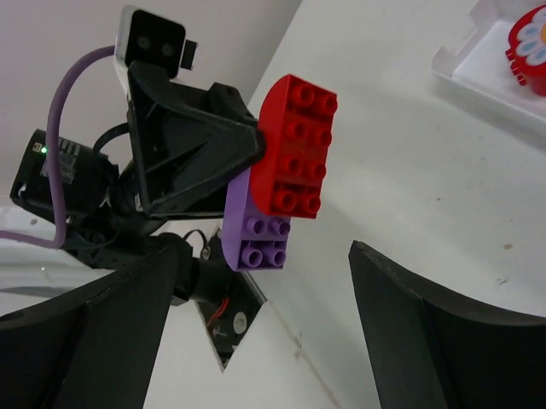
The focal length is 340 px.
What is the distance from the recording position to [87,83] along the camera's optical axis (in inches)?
23.20

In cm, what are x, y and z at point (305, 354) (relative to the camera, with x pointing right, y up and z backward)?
(3.4, -16.3, -36.9)

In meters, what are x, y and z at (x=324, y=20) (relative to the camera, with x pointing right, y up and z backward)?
(0.082, 0.307, -0.549)

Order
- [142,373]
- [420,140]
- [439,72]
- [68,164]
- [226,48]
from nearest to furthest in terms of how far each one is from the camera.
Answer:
[142,373] → [68,164] → [439,72] → [420,140] → [226,48]

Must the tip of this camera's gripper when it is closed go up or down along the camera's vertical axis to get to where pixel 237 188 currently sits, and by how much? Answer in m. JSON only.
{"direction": "up", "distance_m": 0.029}

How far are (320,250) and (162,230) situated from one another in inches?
20.38

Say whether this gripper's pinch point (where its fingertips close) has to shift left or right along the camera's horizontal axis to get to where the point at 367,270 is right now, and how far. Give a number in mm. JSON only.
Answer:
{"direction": "right", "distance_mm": 38}

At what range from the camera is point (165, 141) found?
0.21 m

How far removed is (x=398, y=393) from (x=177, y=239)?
39.7 cm

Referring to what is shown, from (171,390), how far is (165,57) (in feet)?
1.75

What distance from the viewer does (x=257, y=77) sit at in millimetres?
726

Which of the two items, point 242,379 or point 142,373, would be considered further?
point 242,379

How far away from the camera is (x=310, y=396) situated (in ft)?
1.13

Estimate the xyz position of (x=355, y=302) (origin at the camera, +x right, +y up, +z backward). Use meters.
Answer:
(0.082, -0.097, -0.341)

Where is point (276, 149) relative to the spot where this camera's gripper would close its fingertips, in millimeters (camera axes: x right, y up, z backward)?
(6, 45, -2)

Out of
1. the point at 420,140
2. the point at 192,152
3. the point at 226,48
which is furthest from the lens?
the point at 226,48

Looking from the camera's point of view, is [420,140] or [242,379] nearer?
[420,140]

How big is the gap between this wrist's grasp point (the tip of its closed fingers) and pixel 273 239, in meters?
0.03

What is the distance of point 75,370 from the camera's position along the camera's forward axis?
2.89 inches

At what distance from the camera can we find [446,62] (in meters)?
0.32

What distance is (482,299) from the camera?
25.5 centimetres

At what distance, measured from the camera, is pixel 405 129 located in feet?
1.17

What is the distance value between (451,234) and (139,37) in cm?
29.1

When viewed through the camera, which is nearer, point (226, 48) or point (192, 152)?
point (192, 152)

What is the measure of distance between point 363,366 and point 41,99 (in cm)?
63.3

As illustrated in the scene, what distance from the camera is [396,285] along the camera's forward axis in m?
0.09

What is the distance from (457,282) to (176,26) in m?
0.30
